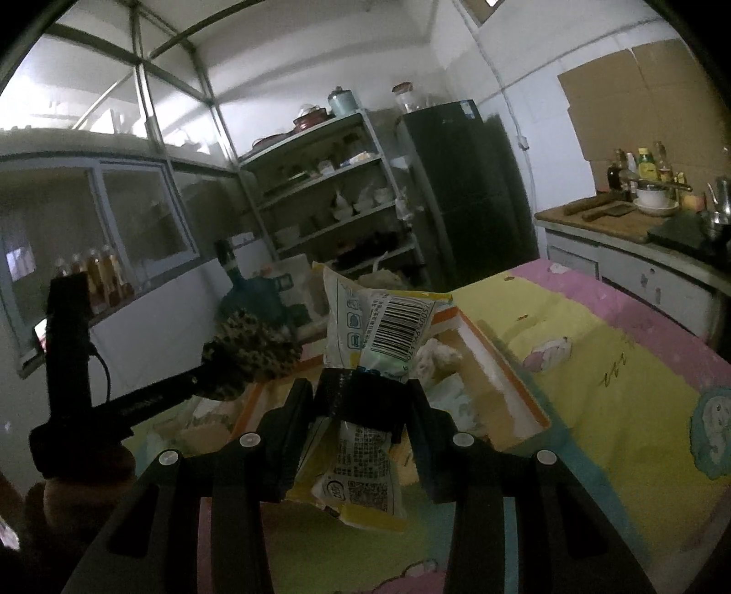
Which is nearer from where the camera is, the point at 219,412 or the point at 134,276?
the point at 219,412

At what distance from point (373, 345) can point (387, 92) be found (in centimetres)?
254.0

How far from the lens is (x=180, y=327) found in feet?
2.695

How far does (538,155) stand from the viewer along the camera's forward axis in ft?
4.337

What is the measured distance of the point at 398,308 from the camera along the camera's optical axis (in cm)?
11.6

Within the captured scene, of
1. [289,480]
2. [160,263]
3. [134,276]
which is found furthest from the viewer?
[160,263]

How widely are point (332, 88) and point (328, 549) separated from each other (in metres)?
2.646

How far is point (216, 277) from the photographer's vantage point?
115.1cm

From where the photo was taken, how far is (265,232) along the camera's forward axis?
1889 mm

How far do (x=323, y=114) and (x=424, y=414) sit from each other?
7.180 ft

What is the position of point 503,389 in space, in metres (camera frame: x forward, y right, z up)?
(0.231, 0.133, -0.071)

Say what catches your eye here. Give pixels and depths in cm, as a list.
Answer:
- leopard cloth [251,352]: 22.7 cm
- yellow-and-white plastic packet [388,329]: 11.5 cm

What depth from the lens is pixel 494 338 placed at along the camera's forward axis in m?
0.310

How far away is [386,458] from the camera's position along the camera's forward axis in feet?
0.310

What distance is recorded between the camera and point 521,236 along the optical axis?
1.793 meters

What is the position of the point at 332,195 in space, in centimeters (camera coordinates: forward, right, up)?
(203.0, -20.6, 89.7)

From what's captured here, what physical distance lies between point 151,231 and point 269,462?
125.0 cm

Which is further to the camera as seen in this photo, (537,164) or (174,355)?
(537,164)
